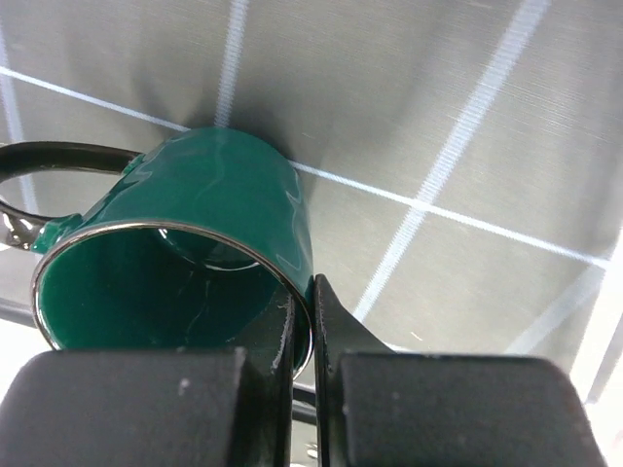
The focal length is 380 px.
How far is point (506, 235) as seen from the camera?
19.2 cm

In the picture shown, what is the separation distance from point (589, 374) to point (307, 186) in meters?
0.224

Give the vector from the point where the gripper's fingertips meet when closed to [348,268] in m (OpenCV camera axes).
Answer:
(0.024, 0.000, 0.070)

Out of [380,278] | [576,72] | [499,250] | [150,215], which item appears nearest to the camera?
[150,215]

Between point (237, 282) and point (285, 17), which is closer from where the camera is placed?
point (285, 17)

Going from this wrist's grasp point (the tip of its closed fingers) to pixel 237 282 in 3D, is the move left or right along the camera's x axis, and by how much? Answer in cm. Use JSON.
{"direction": "left", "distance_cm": 3.3}

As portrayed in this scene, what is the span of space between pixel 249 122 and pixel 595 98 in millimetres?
143

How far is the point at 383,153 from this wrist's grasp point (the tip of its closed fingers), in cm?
7.1

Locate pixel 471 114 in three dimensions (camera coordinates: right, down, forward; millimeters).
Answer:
(67, -51, 159)

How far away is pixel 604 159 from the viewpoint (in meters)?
0.163

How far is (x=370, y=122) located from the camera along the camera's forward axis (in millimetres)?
167

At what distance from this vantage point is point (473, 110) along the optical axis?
0.519 feet

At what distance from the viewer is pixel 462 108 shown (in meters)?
0.158

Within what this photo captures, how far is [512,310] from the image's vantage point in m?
0.223

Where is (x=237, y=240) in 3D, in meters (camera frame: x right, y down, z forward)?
(-0.021, 0.001, 0.107)

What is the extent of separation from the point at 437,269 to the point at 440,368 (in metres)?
0.187

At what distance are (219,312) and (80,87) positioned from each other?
123 millimetres

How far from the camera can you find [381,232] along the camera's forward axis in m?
0.201

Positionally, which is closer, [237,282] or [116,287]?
[116,287]

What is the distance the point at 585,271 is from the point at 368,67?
15.6 centimetres

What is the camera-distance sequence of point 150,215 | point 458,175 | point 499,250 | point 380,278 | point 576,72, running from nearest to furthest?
point 150,215, point 576,72, point 458,175, point 499,250, point 380,278

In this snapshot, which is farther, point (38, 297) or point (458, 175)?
point (458, 175)

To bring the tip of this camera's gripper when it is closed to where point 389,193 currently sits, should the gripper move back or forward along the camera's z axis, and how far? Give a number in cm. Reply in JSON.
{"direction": "forward", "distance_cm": 3.8}

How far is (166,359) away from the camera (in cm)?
3.4

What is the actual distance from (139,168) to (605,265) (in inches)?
8.82

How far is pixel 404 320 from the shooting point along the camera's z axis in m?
0.240

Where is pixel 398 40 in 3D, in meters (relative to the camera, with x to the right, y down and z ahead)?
(0.033, -0.075, 0.146)
